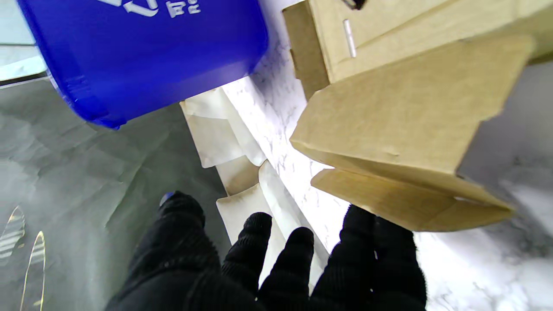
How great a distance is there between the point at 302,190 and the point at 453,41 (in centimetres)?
32.0

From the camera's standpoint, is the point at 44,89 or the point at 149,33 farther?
the point at 44,89

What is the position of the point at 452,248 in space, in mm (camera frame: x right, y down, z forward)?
(141, 65, 181)

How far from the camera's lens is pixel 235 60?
0.321m

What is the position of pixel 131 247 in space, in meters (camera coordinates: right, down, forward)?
(-0.378, 0.223, 0.636)

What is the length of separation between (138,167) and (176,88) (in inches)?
20.49

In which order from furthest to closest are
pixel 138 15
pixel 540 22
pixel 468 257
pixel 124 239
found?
1. pixel 124 239
2. pixel 138 15
3. pixel 468 257
4. pixel 540 22

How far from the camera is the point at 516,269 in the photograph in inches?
5.64

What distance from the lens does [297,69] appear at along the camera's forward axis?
225mm

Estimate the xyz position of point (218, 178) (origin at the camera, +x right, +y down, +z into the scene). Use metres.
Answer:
(-0.176, 0.046, 0.783)

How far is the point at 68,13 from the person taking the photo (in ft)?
0.754

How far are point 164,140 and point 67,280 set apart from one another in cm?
45.5

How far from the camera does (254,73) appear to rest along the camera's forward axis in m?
0.414

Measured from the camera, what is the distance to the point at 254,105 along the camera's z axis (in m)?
0.486

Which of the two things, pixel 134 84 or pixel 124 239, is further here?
pixel 124 239

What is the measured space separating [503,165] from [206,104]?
2.953 feet

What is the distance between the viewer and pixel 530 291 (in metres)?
0.140

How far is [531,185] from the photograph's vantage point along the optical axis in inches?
4.77

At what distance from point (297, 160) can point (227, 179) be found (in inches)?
17.57

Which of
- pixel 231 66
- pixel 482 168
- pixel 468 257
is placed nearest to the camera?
pixel 482 168

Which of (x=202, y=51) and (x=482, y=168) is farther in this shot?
(x=202, y=51)

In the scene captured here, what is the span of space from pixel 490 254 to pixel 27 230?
35.28 inches

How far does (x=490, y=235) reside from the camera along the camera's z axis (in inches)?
5.92
